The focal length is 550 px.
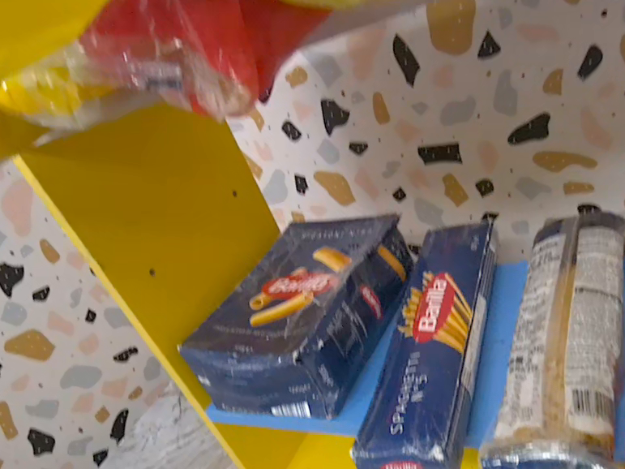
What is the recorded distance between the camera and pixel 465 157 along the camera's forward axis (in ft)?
2.104

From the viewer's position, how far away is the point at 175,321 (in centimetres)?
50.4

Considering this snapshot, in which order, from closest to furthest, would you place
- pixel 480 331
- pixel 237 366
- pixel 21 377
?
pixel 480 331
pixel 237 366
pixel 21 377

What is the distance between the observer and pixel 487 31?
1.848ft

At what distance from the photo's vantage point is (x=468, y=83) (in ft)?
1.962

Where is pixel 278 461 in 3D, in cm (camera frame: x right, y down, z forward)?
(-3.7, 23.5, 58.4)

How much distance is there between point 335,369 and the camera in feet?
1.386

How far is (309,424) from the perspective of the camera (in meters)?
0.443

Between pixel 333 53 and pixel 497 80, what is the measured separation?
0.191 metres

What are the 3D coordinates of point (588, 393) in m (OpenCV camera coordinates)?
(0.169, 0.090, 0.303)

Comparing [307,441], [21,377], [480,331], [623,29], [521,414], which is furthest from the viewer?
[21,377]

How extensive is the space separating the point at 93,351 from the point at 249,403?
0.504 meters

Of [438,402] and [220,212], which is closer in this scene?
[438,402]

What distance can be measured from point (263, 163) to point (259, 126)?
50 mm

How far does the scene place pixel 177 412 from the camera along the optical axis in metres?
0.809

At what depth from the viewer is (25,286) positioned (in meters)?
0.824

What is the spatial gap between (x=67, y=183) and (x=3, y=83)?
0.485ft

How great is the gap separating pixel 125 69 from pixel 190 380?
0.327 m

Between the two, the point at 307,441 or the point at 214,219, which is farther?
the point at 307,441

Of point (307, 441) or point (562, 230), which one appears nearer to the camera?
point (562, 230)

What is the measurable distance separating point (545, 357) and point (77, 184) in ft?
1.203

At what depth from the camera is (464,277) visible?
0.449 m

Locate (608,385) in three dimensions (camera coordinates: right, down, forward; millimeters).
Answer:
(186, 87, 311)
